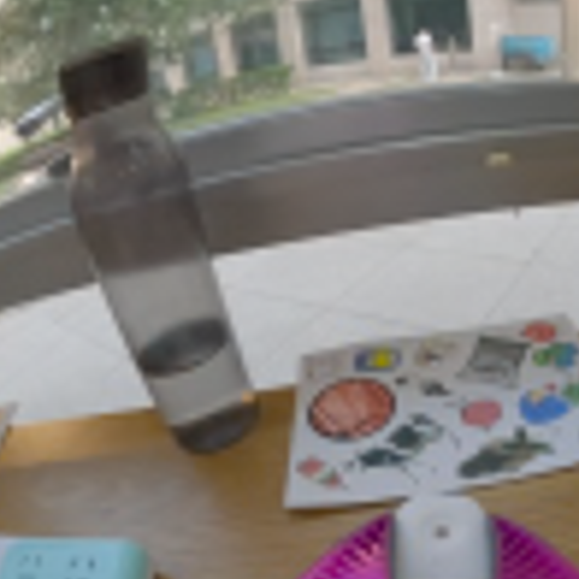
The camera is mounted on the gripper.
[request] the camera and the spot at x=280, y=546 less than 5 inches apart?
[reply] No
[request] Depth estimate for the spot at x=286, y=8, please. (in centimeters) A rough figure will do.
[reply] 38
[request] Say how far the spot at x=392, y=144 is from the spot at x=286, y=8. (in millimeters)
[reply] 152
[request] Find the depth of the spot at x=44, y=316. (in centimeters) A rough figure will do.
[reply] 321
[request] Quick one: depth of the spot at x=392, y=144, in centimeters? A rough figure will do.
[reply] 35
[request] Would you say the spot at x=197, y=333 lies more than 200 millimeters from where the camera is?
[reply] Yes
